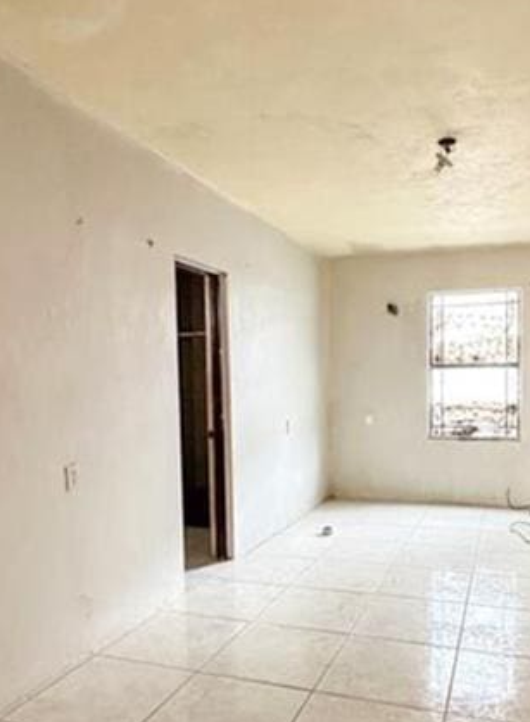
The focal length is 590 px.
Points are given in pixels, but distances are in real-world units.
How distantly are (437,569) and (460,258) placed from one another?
3.20 m

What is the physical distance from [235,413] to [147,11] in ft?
8.94

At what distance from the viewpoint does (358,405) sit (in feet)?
20.5

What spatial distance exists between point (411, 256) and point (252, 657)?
14.3 ft

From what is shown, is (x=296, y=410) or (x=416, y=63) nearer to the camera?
(x=416, y=63)

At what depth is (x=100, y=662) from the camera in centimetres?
278

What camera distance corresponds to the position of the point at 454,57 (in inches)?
90.0

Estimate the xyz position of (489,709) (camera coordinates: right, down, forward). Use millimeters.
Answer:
(893, 1380, 2265)

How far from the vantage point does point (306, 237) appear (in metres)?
5.37

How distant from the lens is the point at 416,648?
9.15 ft

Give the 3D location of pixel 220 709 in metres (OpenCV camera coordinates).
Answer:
(-0.17, 1.39, 2.35)

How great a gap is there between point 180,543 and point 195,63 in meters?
2.62

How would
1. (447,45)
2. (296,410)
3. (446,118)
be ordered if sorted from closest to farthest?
1. (447,45)
2. (446,118)
3. (296,410)

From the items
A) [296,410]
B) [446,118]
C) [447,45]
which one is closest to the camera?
[447,45]

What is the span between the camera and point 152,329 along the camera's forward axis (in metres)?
3.42

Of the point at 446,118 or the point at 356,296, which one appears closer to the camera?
the point at 446,118

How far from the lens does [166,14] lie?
206 centimetres

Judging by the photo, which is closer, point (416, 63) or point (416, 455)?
point (416, 63)

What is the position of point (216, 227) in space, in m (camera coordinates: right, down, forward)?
(-0.32, -0.91, 4.08)

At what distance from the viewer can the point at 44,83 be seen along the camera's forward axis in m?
2.59

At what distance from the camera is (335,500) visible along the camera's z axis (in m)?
6.27

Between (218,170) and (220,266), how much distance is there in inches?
27.6

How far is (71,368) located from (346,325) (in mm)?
3917
